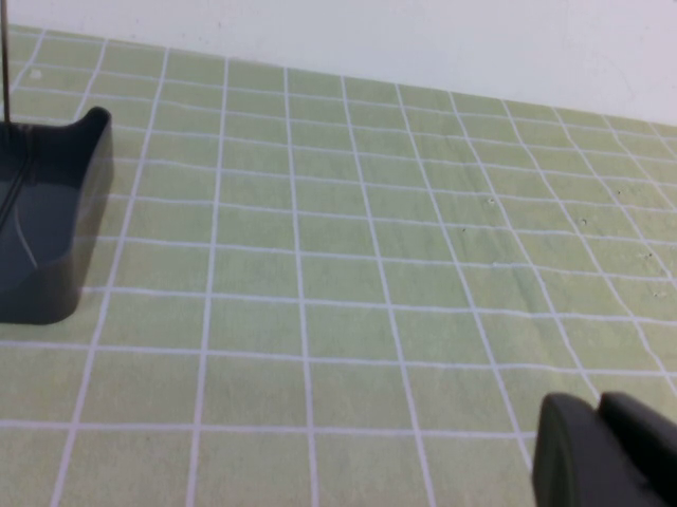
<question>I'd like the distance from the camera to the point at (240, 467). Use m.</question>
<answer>Maybe 0.287 meters.</answer>
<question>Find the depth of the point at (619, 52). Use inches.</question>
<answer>24.8 inches or so.</answer>
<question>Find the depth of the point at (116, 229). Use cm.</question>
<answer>About 38.9 centimeters.</answer>
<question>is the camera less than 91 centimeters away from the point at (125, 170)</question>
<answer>yes</answer>
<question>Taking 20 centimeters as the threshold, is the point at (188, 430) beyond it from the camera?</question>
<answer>yes</answer>
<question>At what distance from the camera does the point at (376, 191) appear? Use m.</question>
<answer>The point at (376, 191) sits about 0.482 meters away.</answer>
